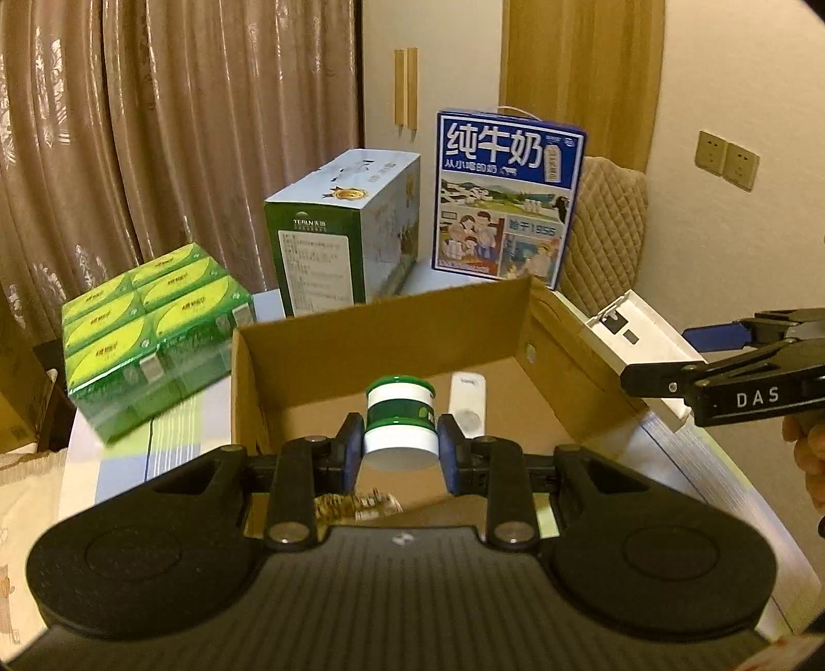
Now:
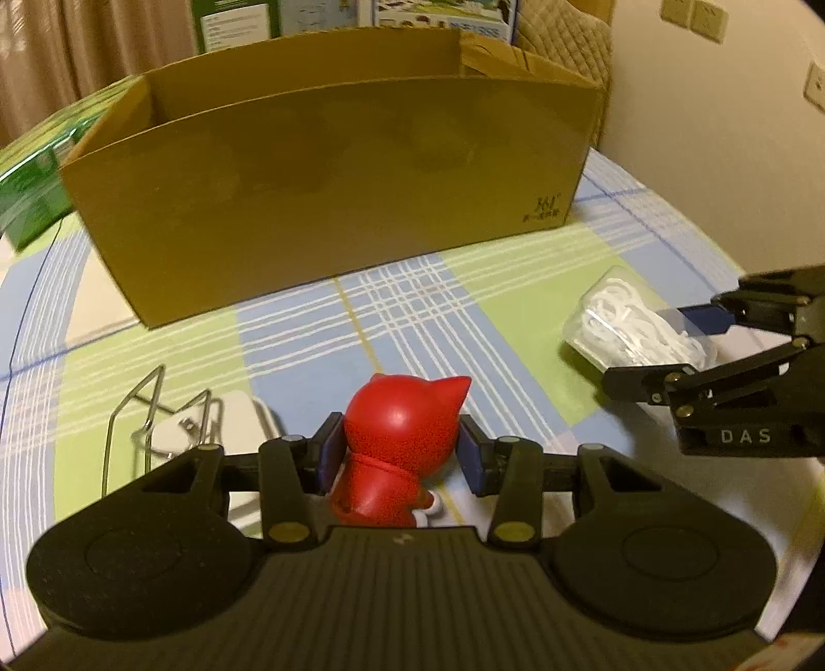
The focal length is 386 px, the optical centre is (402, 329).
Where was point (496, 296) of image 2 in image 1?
hidden
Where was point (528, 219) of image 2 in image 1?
hidden
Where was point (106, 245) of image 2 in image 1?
hidden
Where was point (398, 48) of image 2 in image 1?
[476, 304]
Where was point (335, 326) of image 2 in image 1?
hidden
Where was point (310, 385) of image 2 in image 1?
hidden
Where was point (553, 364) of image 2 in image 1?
hidden
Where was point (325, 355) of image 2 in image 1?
hidden
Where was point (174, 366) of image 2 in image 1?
hidden
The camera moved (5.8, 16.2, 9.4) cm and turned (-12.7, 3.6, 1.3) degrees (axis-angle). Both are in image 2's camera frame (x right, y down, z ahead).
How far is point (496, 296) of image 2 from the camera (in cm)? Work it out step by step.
In image 1: hidden, so can't triangulate
Depth ~ 24.7 cm
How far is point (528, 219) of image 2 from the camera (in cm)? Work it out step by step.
In image 1: hidden, so can't triangulate
Depth ~ 27.8 cm
